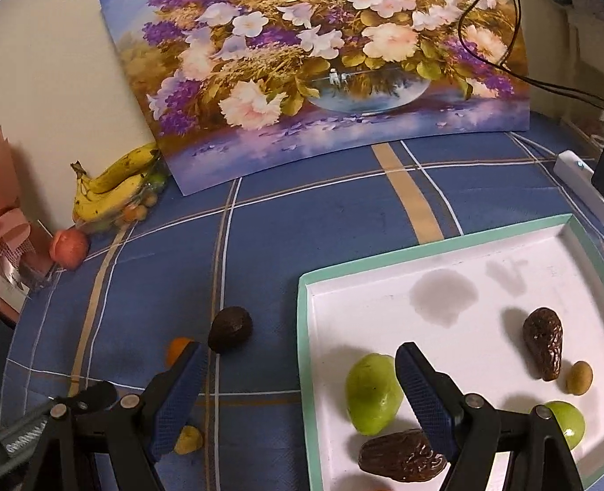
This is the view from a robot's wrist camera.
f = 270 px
What's the distance from my viewpoint to the spot at [263, 147]?
A. 735 millimeters
B. 355 millimeters
C. 1523 millimeters
Answer:
B. 355 millimeters
Tell which is farther away: the spot at [448, 389] or the spot at [173, 74].
A. the spot at [173, 74]
B. the spot at [448, 389]
Answer:
A. the spot at [173, 74]
How far off is the spot at [436, 146] from whoever took this picture?
A. 630 millimeters
B. 320 millimeters
C. 163 millimeters
D. 1240 millimeters
Answer:
B. 320 millimeters
